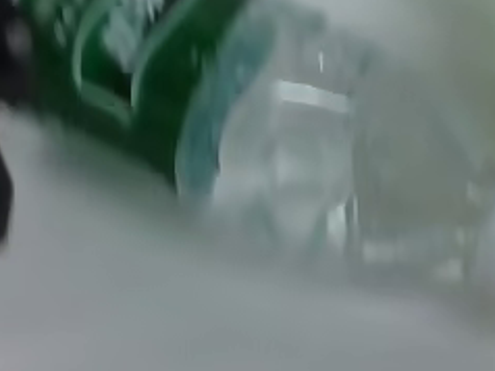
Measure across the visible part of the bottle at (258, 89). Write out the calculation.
Actual size ≈ 6.0 cm
Edges: (202, 213), (296, 6)
Size in the image = √((296 − 202)² + (213 − 6)²) = 227 px
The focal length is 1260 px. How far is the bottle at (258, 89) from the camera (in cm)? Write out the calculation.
Depth = focal length × actual size / size in the image = 1260 × 6.0 / 227 = 33.3 cm
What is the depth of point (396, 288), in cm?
35.0
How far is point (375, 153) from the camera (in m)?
0.323
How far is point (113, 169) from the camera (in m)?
0.364
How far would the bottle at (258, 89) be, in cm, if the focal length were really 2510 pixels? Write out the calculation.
Depth = focal length × actual size / size in the image = 2510 × 6.0 / 227 = 66.3 cm
